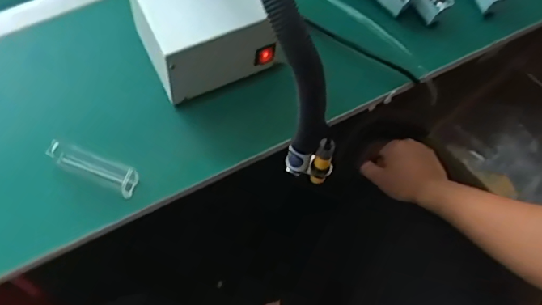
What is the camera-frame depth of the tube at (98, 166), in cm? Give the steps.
Edges: (50, 144), (136, 187)
Physical span across the view ≈ 10.7 cm
Apparent span = √((136 - 50)² + (187 - 144)²) = 96 px
Focal length ≈ 490 px
Depth = focal length × physical span / apparent span = 490 × 10.7 / 96 = 54.6 cm
